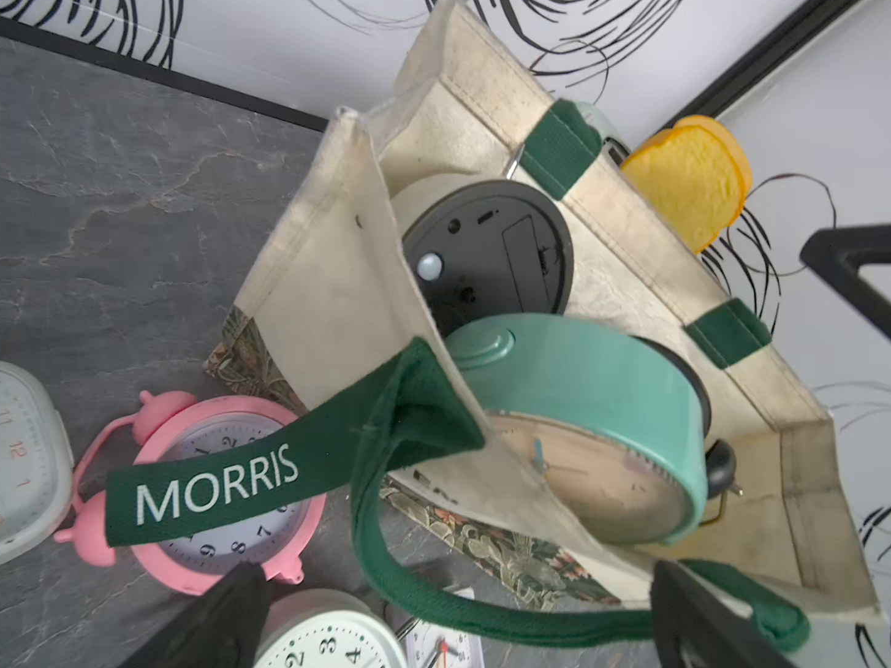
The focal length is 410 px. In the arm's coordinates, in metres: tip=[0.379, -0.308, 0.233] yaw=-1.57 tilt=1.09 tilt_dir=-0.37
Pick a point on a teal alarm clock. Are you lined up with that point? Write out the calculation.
Teal alarm clock: pixel (594, 404)
Spot straight below the gripper: (252, 581)
Gap right in the picture ≈ 0.046 m
Gap up in the picture ≈ 0.046 m
Picture right, in the arm's axes = (cos(yaw), sin(yaw)) = (cos(-1.57), sin(-1.57)) = (0.001, -1.000)
Picture up, in the arm's axes = (-sin(yaw), cos(yaw)) = (1.000, 0.001)
Move = gap right * picture right + gap up * picture up = 0.046 * (0.001, -1.000) + 0.046 * (1.000, 0.001) = (0.046, -0.046) m
Target = tip + move = (0.379, -0.308) + (0.046, -0.046) = (0.425, -0.354) m
Length of the move = sqrt(0.046^2 + (-0.046)^2) = 0.065 m
Lined up (within 0.02 m)? 0.065 >= 0.02, so no
